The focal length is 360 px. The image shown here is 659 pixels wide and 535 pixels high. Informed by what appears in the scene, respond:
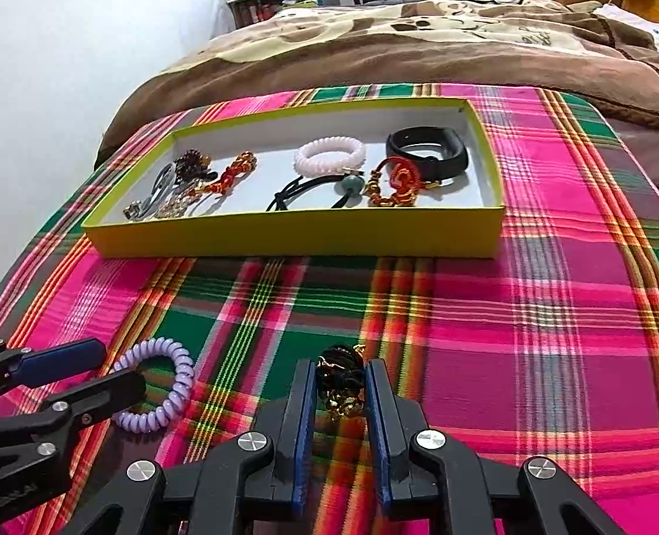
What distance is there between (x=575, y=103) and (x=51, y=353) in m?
0.498

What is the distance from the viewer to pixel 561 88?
53.2cm

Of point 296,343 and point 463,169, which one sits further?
point 463,169

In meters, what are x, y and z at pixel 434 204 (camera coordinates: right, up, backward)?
(0.064, 0.039, -0.214)

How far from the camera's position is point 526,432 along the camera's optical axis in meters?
0.114

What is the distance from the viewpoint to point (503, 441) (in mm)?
114

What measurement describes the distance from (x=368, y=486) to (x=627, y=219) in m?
0.221

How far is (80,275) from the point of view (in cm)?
23.9

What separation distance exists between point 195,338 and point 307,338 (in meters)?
0.060

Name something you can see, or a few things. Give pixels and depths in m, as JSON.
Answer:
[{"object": "plaid cloth", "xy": [546, 356], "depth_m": 0.133}, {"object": "brown blanket", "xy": [427, 44], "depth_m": 0.730}]

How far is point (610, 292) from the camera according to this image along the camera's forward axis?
14.5cm

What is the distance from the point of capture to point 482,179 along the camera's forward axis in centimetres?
21.1

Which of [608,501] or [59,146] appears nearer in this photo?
[608,501]

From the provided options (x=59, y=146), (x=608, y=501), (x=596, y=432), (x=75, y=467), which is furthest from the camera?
(x=59, y=146)

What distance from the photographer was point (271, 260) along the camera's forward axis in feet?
0.677

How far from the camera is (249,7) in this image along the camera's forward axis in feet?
7.273

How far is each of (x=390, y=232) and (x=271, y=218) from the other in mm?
61

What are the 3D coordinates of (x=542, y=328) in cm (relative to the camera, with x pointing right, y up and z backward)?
(9.7, -2.7, -14.3)
